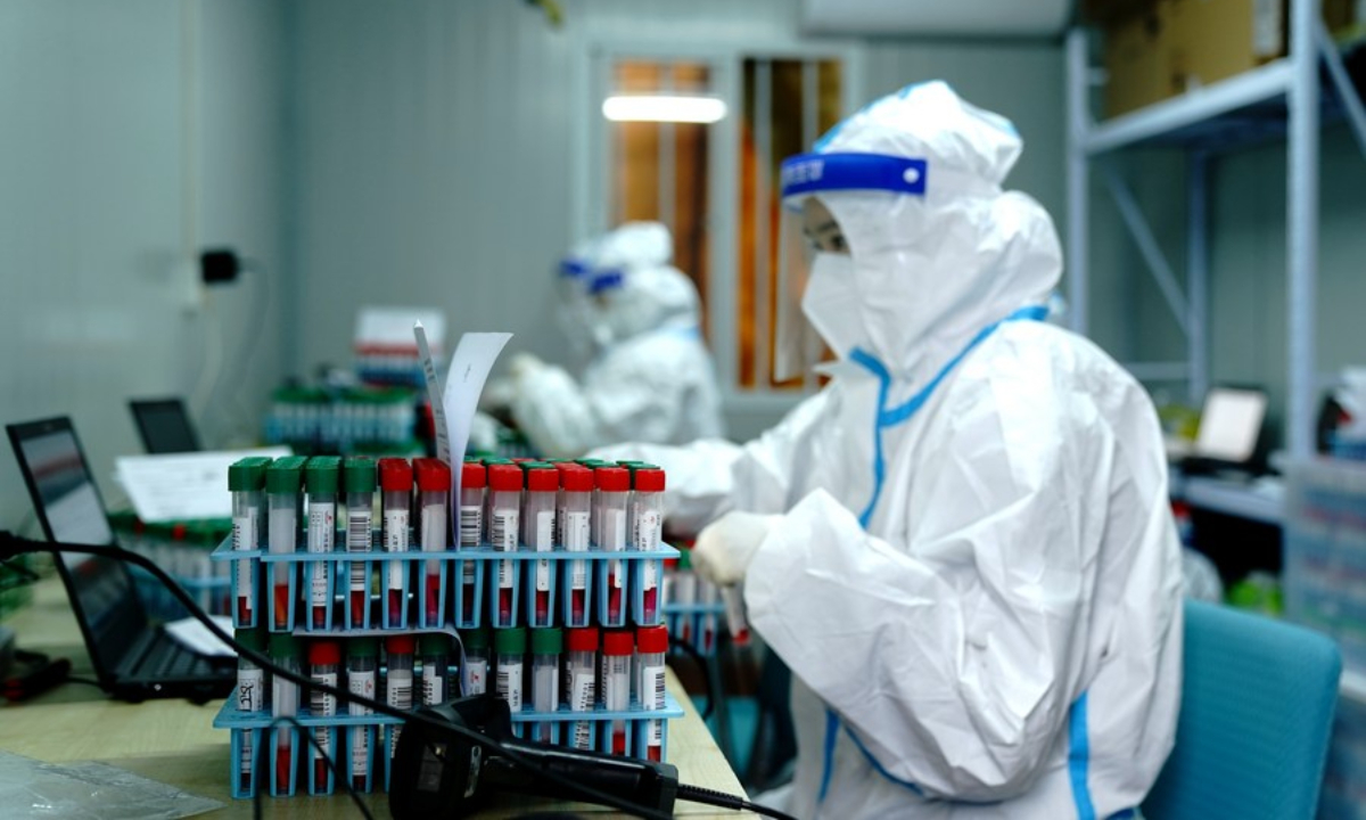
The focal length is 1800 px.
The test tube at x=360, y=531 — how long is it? 11 cm
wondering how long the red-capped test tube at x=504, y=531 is 10 cm
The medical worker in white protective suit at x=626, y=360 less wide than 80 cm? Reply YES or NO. YES
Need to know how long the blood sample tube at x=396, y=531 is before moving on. 11 cm
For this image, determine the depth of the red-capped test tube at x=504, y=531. 116 cm
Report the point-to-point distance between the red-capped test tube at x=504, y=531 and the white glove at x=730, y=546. 35 cm
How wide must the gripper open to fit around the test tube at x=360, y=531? 2 cm
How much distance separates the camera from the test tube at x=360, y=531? 115 cm
